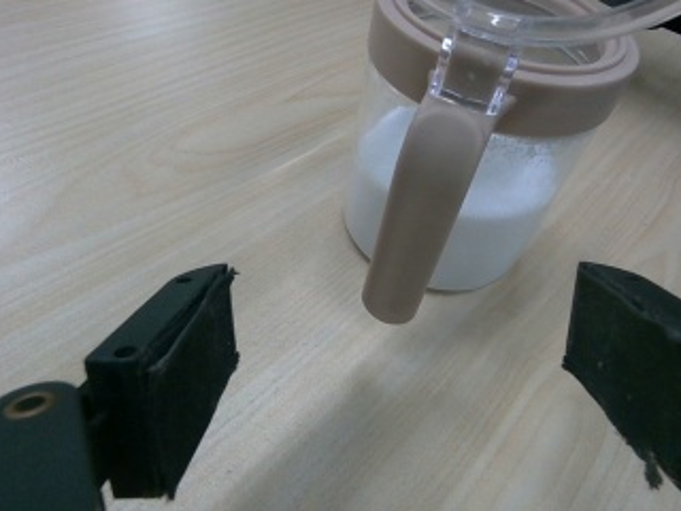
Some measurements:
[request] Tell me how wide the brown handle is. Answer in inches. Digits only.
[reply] 0.7
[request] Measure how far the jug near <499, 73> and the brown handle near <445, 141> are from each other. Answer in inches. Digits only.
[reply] 0.7
